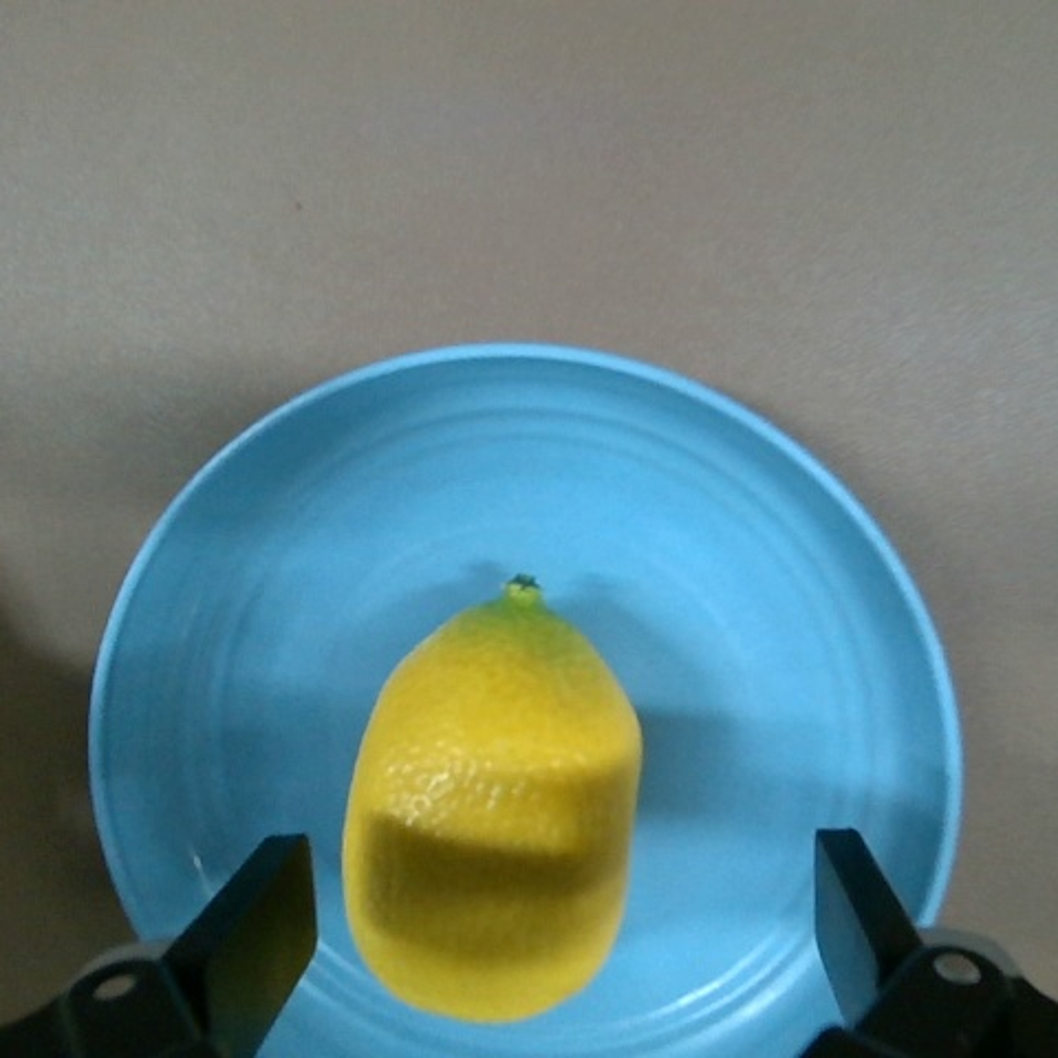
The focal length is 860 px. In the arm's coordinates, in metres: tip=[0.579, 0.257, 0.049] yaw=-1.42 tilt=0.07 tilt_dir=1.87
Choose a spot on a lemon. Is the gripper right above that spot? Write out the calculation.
Lemon: pixel (494, 805)
Going straight down, the gripper lands at: (566, 842)
Offset right in the picture: about -0.011 m
Offset up in the picture: about 0.012 m
Picture right, in the arm's axes = (cos(yaw), sin(yaw)) = (cos(-1.42), sin(-1.42)) = (0.150, -0.989)
Picture up, in the arm's axes = (-sin(yaw), cos(yaw)) = (0.989, 0.150)
Move = offset right * picture right + offset up * picture up = -0.011 * (0.150, -0.989) + 0.012 * (0.989, 0.150) = (0.010, 0.013) m
Target = tip + move = (0.579, 0.257) + (0.010, 0.013) = (0.589, 0.270) m
Distance to move = sqrt(0.010^2 + 0.013^2) = 0.016 m
Lined up (within 0.02 m)? 0.016 < 0.02, so yes
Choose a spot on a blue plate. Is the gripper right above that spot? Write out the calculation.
Blue plate: pixel (794, 596)
Going straight down, the gripper lands at: (566, 842)
Offset right in the picture: about 0.049 m
Offset up in the picture: about 0.040 m
Picture right, in the arm's axes = (cos(yaw), sin(yaw)) = (cos(-1.42), sin(-1.42)) = (0.150, -0.989)
Picture up, in the arm's axes = (-sin(yaw), cos(yaw)) = (0.989, 0.150)
Move = offset right * picture right + offset up * picture up = 0.049 * (0.150, -0.989) + 0.040 * (0.989, 0.150) = (0.047, -0.042) m
Target = tip + move = (0.579, 0.257) + (0.047, -0.042) = (0.626, 0.215) m
Distance to move = sqrt(0.047^2 + (-0.042)^2) = 0.063 m
Lined up (within 0.02 m)? 0.063 >= 0.02, so no
